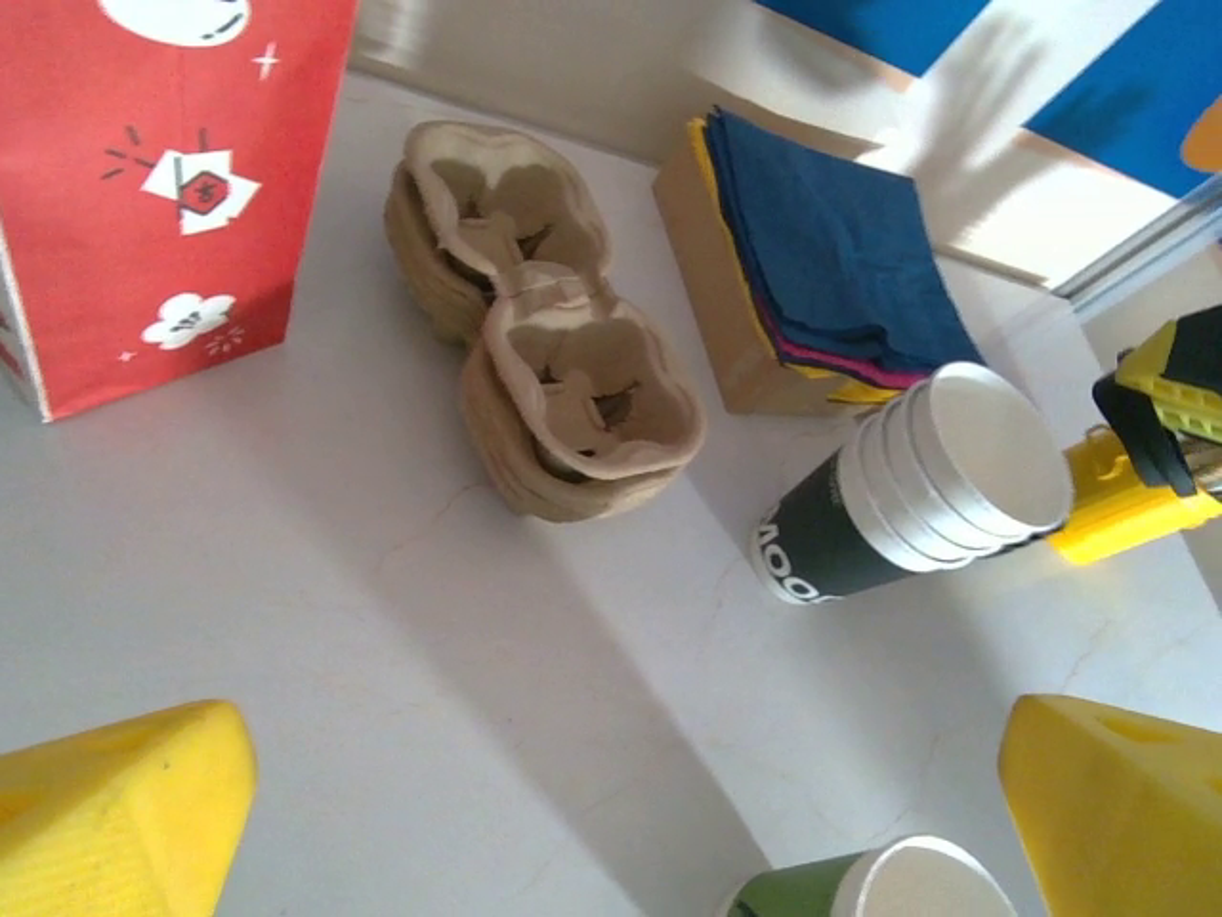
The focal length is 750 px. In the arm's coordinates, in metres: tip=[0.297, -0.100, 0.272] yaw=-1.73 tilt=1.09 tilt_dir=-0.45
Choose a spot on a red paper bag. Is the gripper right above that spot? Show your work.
Red paper bag: at (167, 123)
Where the gripper would land: (315, 868)
Offset right in the image ≈ -0.103 m
Offset up in the image ≈ 0.186 m
Image right, in the arm's axes = (cos(yaw), sin(yaw)) = (cos(-1.73), sin(-1.73)) = (-0.159, -0.987)
Image up, in the arm's axes = (-sin(yaw), cos(yaw)) = (0.987, -0.159)
Move = offset right * image right + offset up * image up = -0.103 * (-0.159, -0.987) + 0.186 * (0.987, -0.159) = (0.200, 0.072) m
Target = tip + move = (0.297, -0.100) + (0.200, 0.072) = (0.497, -0.028) m
Length of the move = sqrt(0.200^2 + 0.072^2) = 0.213 m
Lined up (within 0.02 m)? 0.213 >= 0.02, so no
